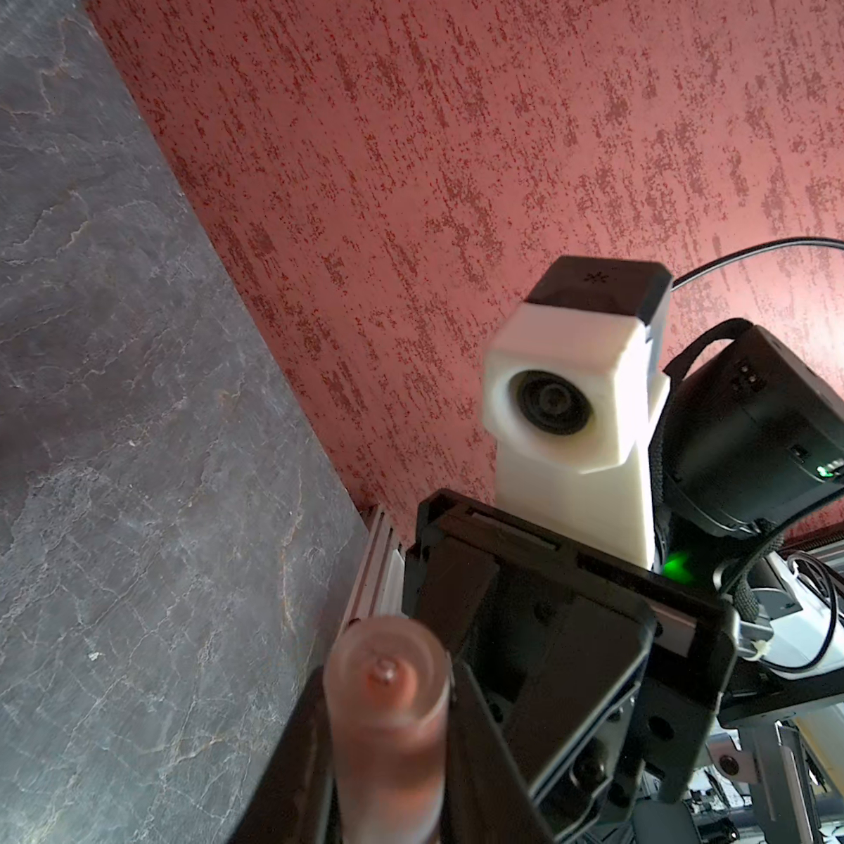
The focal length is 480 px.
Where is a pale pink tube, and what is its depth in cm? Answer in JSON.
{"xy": [387, 669], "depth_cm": 7.0}
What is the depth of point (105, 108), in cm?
48.4
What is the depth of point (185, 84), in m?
0.584
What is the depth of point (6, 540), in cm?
25.9
